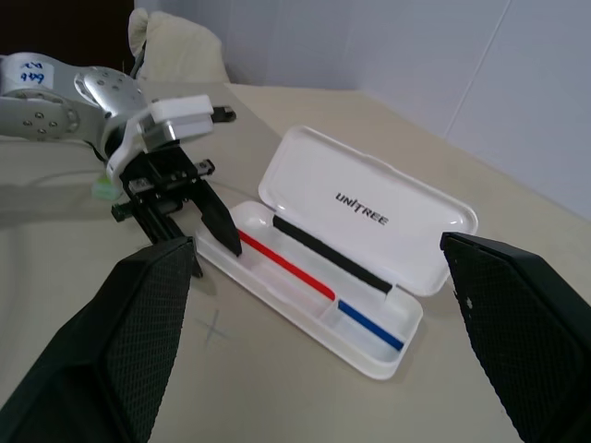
Depth-wise, how much farther is point 54,128 than point 559,329? Answer: roughly 22.4 cm
Does point 576,313 or point 549,197 sit farther from the camera? Answer: point 549,197
Point 78,89 nearer to the lens than point 136,372? Answer yes or no. Answer: no
